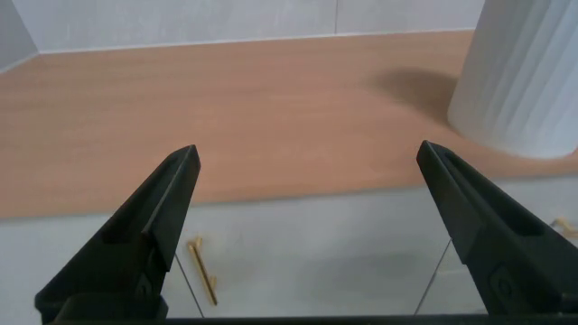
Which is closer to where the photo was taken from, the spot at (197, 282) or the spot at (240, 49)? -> spot at (197, 282)
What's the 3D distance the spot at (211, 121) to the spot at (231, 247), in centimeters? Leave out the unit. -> 18.2
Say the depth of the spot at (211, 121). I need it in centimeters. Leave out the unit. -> 42.8
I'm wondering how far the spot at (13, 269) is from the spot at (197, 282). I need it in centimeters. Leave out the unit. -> 21.6
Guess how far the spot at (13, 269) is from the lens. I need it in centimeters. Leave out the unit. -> 34.9
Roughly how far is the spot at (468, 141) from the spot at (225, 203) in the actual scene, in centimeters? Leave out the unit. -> 31.1
